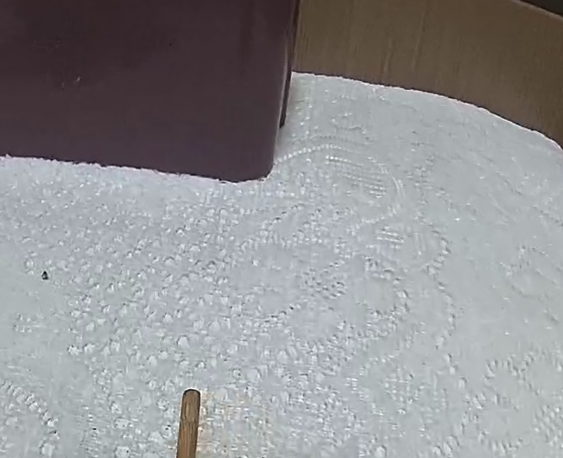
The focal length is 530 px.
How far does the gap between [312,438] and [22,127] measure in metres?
0.195

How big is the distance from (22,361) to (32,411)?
20 mm

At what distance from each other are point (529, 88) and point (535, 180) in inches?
3.85

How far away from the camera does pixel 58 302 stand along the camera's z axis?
167 mm

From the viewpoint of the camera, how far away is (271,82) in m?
0.215

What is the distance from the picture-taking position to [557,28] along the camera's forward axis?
0.314 metres

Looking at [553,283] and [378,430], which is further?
[553,283]

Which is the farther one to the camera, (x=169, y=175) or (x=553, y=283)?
(x=169, y=175)

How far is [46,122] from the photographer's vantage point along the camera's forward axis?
0.229 meters

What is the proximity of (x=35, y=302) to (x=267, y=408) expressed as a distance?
0.286 feet

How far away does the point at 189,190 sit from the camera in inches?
9.00

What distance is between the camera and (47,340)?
0.503 ft

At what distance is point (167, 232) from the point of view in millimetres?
203

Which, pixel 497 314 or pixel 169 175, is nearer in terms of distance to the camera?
pixel 497 314

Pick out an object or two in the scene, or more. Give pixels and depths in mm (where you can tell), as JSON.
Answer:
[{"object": "lace cloth", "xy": [351, 312]}, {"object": "holder", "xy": [110, 52], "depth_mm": 205}, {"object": "wooden stick", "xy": [186, 441], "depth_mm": 130}]

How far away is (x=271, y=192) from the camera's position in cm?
23.6

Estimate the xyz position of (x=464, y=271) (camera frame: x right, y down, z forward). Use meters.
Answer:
(0.074, 0.014, 0.206)

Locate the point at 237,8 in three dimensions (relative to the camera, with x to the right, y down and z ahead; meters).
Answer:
(-0.013, -0.085, 0.191)
